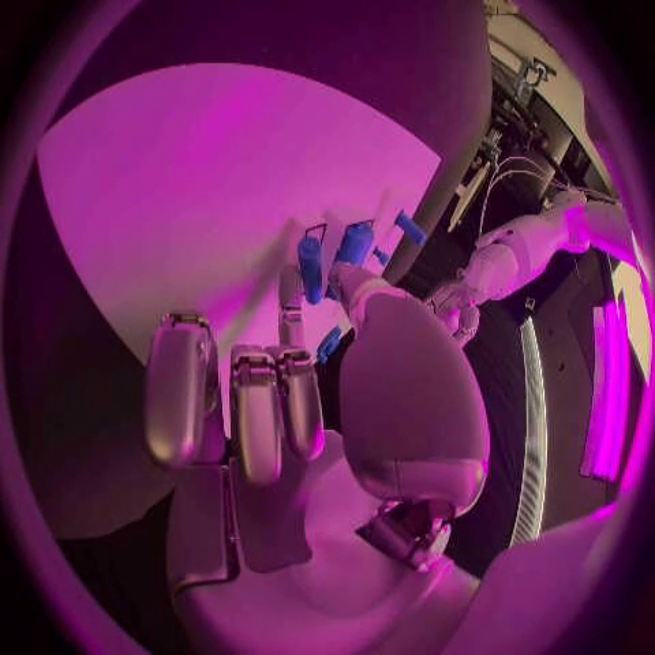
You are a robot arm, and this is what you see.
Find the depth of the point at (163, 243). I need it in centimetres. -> ~6.2 centimetres.
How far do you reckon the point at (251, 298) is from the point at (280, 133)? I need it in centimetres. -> ~9.4 centimetres.
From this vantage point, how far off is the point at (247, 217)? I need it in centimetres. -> ~9.1 centimetres.
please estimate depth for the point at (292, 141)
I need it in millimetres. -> ~78 millimetres.
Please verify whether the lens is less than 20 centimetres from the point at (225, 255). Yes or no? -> Yes.
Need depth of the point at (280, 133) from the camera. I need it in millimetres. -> ~71 millimetres.
